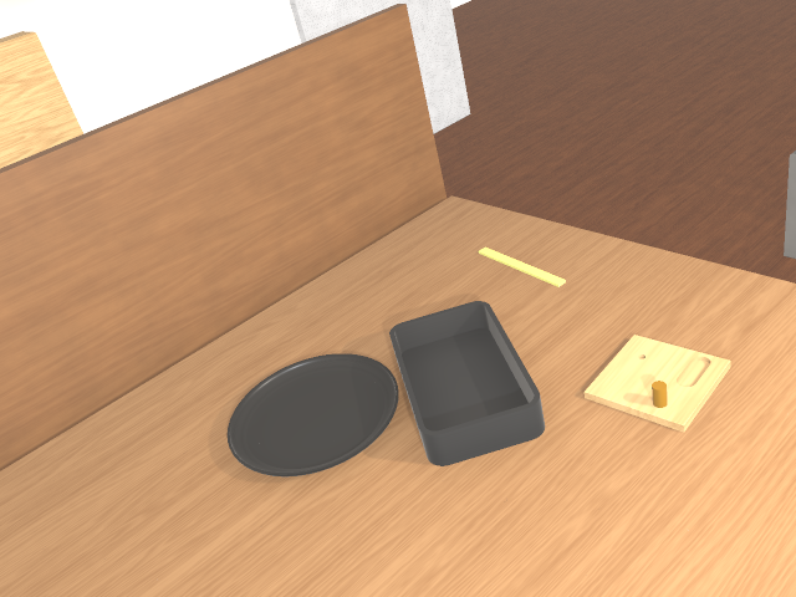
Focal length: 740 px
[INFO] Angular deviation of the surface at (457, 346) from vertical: 90°
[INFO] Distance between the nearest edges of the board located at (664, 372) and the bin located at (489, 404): 46 mm
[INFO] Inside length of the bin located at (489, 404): 176 mm
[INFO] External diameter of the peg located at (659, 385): 12 mm
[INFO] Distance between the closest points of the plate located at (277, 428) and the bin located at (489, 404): 7 mm
